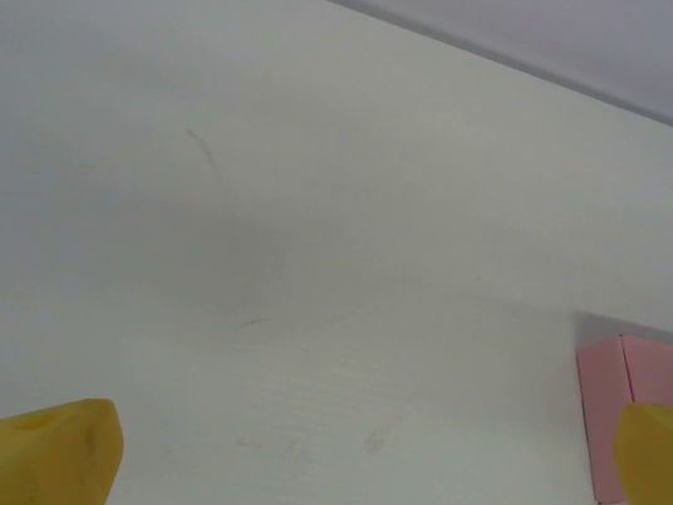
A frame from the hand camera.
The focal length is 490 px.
Input: Guess how far the point at column 180, row 356 is from the lens. Report lengths in centimeters.
Output: ~27.7 centimetres
Input: Camera-to-point at column 373, row 479 range, in centimeters?
Output: ~27.6 centimetres
Input: Next: the point at column 123, row 491 or the point at column 360, row 447, which is closer to the camera?
Output: the point at column 123, row 491
Input: Which of these is closer to the viewer: the point at column 452, row 294 or the point at column 620, row 351?
Output: the point at column 620, row 351
Input: please estimate depth for the point at column 442, row 351
Report lengths in centimeters.
Output: ~32.4 centimetres
Input: how far apart the point at column 442, row 351 and the point at column 360, row 447
Report lengths in centimeters.
Output: ~8.4 centimetres
